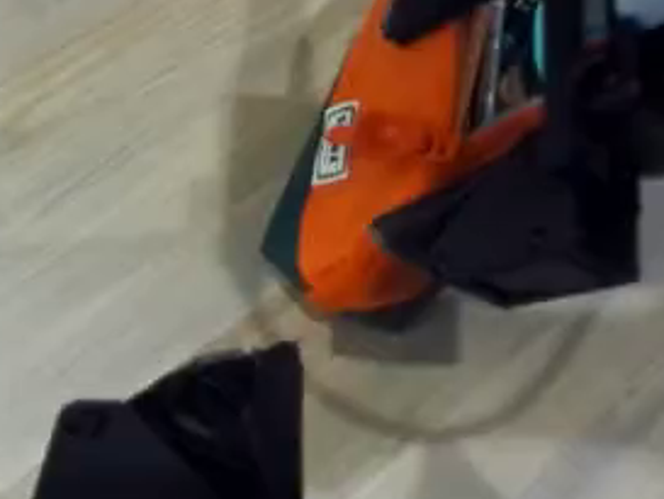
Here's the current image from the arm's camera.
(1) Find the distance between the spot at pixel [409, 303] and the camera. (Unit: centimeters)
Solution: 41.7
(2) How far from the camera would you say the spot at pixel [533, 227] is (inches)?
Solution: 9.9
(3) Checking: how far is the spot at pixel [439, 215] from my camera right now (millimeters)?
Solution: 294
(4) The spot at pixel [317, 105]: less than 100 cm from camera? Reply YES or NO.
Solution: YES.
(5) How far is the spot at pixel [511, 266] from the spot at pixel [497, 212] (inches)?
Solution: 0.6
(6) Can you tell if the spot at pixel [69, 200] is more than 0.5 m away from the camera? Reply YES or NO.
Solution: NO.
